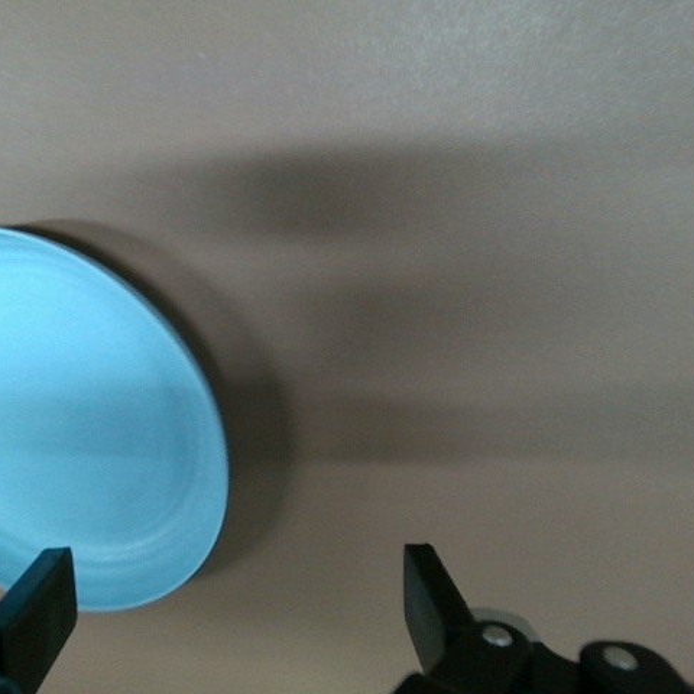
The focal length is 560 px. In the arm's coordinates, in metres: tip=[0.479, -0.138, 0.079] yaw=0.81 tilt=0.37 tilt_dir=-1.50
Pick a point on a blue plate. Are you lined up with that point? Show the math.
Blue plate: pixel (29, 411)
Where the gripper would land: (304, 409)
Gap right in the picture ≈ -0.140 m
Gap up in the picture ≈ -0.017 m
Picture right, in the arm's axes = (cos(yaw), sin(yaw)) = (cos(0.81), sin(0.81)) = (0.689, 0.724)
Picture up, in the arm's axes = (-sin(yaw), cos(yaw)) = (-0.724, 0.689)
Move = gap right × picture right + gap up × picture up = -0.140 × (0.689, 0.724) + (-0.017) × (-0.724, 0.689) = (-0.084, -0.113) m
Goal = tip + move = (0.479, -0.138) + (-0.084, -0.113) = (0.395, -0.251) m
Distance to move = √((-0.084)² + (-0.113)²) = 0.141 m
Lined up (within 0.02 m)? 0.141 ≥ 0.02, so no
